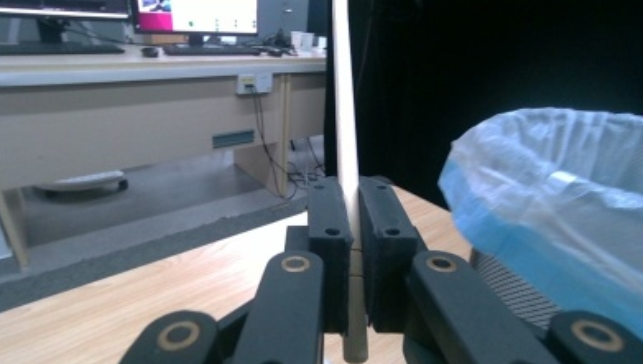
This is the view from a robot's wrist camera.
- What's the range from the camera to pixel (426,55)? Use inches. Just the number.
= 59.8
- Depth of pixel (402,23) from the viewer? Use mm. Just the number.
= 1551
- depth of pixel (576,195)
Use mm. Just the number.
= 182
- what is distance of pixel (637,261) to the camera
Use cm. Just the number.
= 16.0
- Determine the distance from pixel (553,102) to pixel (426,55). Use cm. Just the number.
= 54.1
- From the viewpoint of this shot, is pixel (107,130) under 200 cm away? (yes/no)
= yes
